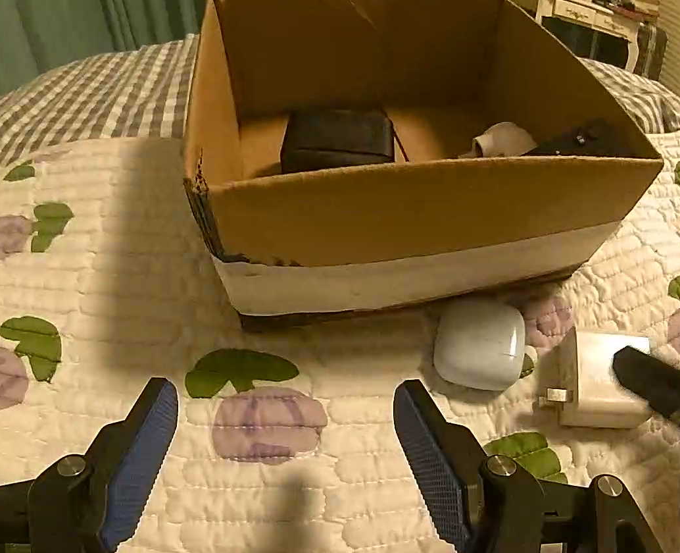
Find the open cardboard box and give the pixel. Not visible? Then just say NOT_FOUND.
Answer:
column 417, row 214
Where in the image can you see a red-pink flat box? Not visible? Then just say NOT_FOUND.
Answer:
NOT_FOUND
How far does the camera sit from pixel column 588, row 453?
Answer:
168 millimeters.
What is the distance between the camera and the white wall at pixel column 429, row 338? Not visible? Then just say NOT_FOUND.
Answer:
NOT_FOUND
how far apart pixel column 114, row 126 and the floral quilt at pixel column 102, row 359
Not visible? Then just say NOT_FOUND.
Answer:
208 millimeters.
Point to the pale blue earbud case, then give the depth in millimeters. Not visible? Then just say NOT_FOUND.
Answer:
column 480, row 343, 198 millimeters
